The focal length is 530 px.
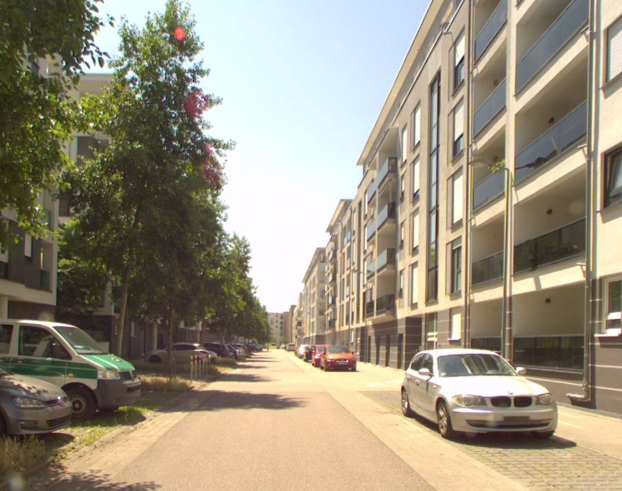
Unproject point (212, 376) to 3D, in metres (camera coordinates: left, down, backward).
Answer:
(4.57, 5.94, -23.62)

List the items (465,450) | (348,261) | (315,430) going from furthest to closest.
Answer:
1. (348,261)
2. (315,430)
3. (465,450)

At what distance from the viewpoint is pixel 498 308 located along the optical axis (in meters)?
21.0

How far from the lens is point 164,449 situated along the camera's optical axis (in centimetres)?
717

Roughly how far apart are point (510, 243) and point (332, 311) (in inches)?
2044

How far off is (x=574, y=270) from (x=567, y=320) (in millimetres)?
3979

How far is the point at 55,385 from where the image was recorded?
319 inches

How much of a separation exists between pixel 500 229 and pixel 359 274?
28.7m

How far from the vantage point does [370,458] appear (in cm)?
667

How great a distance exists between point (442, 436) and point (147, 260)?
47.5 ft

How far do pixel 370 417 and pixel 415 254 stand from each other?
1977cm

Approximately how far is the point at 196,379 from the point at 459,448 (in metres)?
15.6

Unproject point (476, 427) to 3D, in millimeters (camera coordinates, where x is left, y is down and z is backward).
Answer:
(-2396, 2624, -7710)

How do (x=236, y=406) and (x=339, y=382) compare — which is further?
(x=339, y=382)

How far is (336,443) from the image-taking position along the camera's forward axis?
7748 millimetres

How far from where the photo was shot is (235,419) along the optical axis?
1021 centimetres

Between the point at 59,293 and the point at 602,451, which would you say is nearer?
the point at 602,451

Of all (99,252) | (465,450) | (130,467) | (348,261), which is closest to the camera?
(130,467)

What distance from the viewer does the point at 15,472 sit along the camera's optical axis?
17.9 feet

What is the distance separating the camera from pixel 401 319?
104 ft

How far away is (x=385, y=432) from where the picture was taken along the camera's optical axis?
8762mm

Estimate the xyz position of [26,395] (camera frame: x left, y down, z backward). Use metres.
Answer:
(4.17, 2.13, -7.19)

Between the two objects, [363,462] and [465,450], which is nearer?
[363,462]
